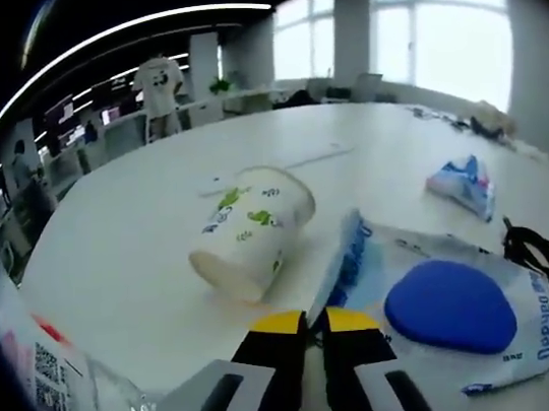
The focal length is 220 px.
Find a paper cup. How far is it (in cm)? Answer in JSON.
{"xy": [249, 234], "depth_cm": 11.8}
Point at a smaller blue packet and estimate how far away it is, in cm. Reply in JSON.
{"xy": [462, 181], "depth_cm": 21.4}
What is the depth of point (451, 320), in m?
0.103
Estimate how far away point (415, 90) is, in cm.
186.7
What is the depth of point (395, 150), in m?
0.393
